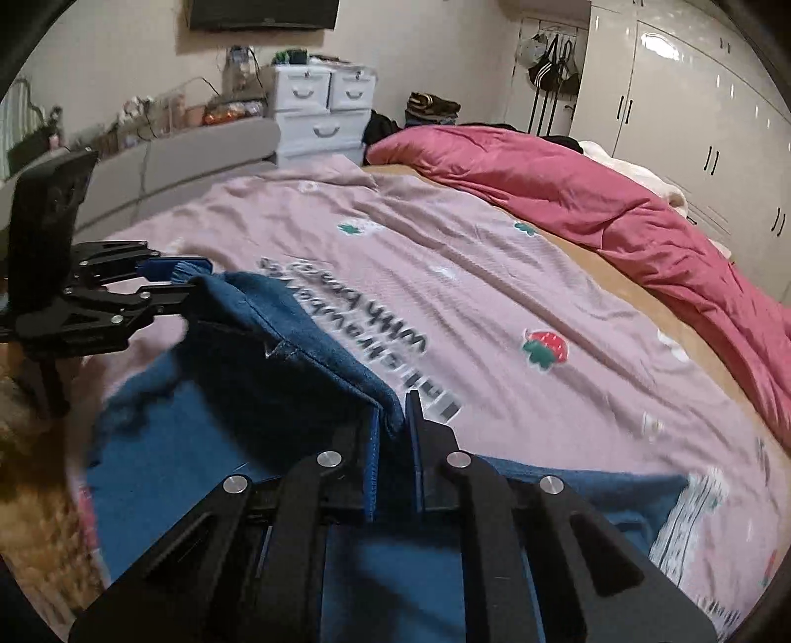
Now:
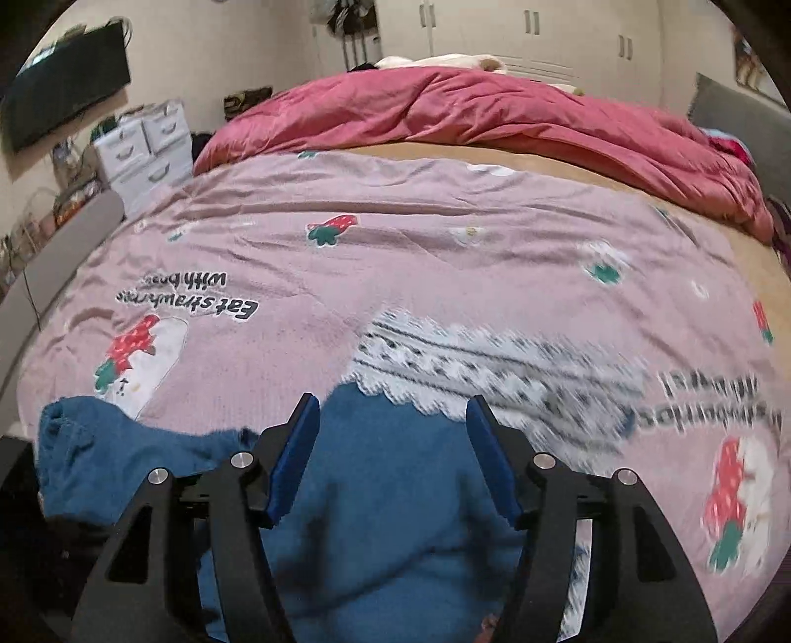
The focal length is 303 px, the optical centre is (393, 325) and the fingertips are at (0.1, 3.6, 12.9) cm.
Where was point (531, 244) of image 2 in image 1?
[682, 453]
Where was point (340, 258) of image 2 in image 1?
[550, 396]
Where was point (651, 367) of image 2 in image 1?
[696, 587]
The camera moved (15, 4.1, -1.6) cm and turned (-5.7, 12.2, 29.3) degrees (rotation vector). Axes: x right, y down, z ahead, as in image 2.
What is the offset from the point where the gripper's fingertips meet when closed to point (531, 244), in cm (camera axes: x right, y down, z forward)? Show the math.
Same point in image 1: (682, 453)
Lens distortion: too large to triangulate
Depth ≈ 27.6 cm
Right of the camera ≈ 13.9 cm
Down from the camera ≈ -8.2 cm
From the fingertips = (right, down, depth) − fingertips = (13.9, -8.2, 27.6) − (0.1, 3.6, 12.9) = (13.8, -11.8, 14.7) cm
Would closing now pinch that exact spot? no
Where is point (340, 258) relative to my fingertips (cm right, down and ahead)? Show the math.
Same point in image 1: (550, 396)
Lens distortion: too large to triangulate
Depth ≈ 29.1 cm
Right of the camera ≈ -5.3 cm
Down from the camera ≈ -6.6 cm
From the fingertips = (right, down, depth) − fingertips = (-5.3, -6.6, 29.1) − (0.1, 3.6, 12.9) = (-5.4, -10.2, 16.2) cm
Would closing now pinch that exact spot? no
